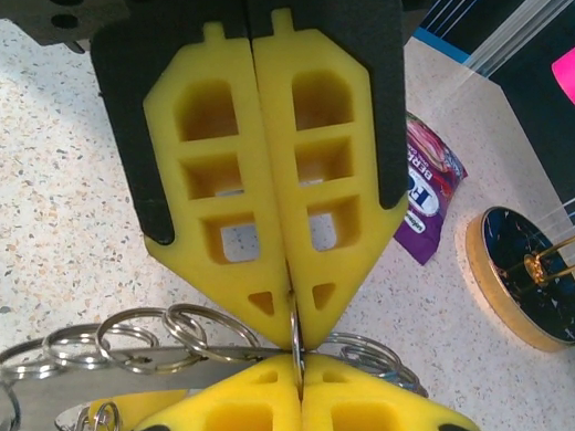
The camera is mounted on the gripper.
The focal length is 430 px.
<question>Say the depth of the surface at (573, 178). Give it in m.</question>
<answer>Roughly 0.622 m from the viewpoint.</answer>
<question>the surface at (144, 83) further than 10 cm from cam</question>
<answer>Nope.</answer>
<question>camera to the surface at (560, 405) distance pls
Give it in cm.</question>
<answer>Approximately 37.0 cm.</answer>
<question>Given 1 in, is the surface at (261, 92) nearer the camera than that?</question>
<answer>Nope.</answer>
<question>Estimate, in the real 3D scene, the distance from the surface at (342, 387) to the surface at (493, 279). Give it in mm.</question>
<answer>Close to 364 mm.</answer>
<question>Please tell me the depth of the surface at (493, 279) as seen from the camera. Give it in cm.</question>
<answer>Estimated at 39.0 cm.</answer>
